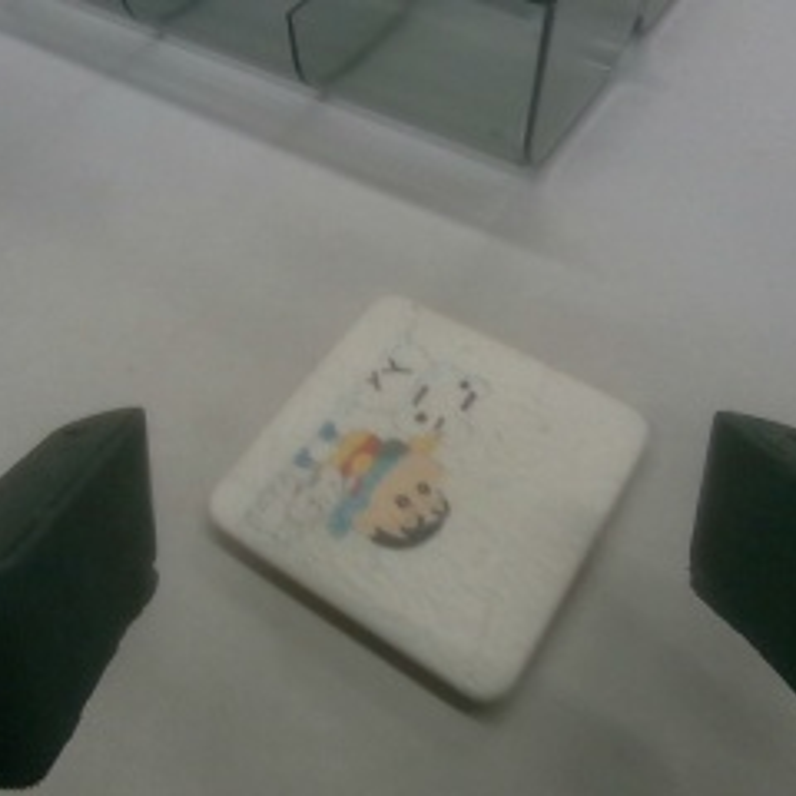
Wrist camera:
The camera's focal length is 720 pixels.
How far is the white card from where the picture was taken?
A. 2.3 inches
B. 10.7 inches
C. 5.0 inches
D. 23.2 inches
C
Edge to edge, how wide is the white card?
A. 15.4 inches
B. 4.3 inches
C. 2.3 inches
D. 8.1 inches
C
